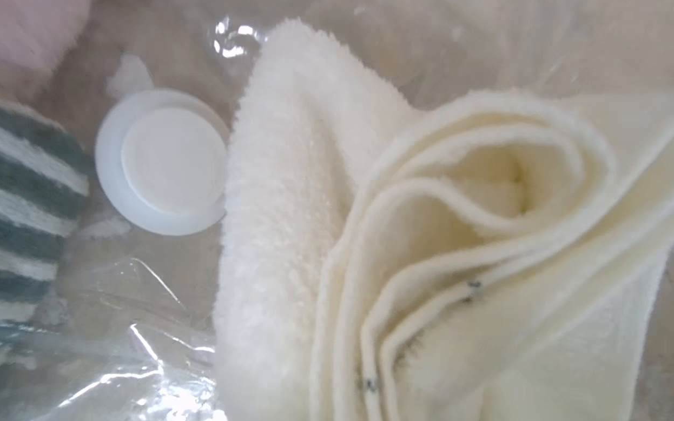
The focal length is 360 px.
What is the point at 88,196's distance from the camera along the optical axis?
15.5cm

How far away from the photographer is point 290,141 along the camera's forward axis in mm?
93

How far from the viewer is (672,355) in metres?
0.216

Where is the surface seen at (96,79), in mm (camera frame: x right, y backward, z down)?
(-102, -161, -51)

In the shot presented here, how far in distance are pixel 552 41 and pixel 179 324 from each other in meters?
0.248

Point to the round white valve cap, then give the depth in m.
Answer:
(166,166), 0.137 m

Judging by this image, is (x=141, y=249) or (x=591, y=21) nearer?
(x=141, y=249)

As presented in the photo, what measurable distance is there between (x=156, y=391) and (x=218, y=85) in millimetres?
129

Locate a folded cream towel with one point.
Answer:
[473,258]

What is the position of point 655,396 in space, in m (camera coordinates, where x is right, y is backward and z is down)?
(0.195, -0.210, 0.106)

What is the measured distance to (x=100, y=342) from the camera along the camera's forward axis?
0.491 ft

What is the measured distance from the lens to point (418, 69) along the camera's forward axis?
19.8cm

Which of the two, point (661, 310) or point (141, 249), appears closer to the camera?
point (141, 249)

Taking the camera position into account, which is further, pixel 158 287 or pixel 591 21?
pixel 591 21

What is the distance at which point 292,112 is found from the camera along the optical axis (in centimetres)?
9.6

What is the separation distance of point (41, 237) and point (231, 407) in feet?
0.312

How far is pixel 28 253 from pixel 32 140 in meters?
0.034

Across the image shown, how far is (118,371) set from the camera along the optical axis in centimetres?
15.0

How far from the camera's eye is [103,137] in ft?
0.427
